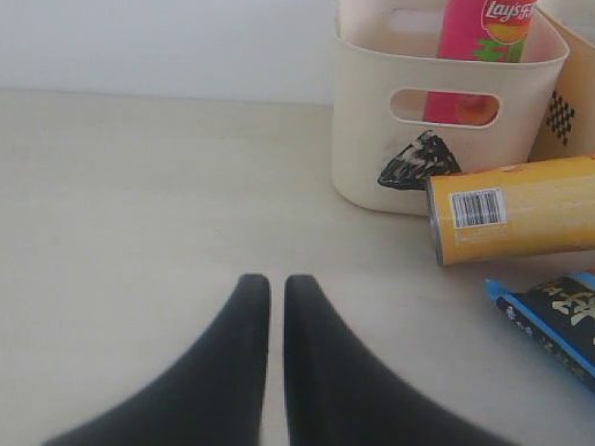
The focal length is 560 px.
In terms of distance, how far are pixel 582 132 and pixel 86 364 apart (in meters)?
0.396

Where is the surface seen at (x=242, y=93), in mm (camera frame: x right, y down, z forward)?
(-67, -158, 681)

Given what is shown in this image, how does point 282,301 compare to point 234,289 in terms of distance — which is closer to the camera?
point 282,301

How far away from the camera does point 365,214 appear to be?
1.590 ft

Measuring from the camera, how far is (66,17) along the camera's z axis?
0.633 meters

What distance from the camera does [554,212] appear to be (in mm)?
356

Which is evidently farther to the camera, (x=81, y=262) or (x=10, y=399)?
(x=81, y=262)

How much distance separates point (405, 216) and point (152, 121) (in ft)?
1.021

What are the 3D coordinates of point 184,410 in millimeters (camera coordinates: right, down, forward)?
(-13, 21, 67)

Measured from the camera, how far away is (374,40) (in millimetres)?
633

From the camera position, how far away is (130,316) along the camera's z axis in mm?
380

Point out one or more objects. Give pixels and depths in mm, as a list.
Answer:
- yellow tube [548,210]: 357 mm

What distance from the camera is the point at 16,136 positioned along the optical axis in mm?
590

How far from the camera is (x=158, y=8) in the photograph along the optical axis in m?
0.623

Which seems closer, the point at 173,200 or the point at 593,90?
the point at 593,90

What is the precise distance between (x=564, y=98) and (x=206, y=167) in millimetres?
320

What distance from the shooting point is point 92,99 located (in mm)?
673

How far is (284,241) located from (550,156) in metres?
0.243
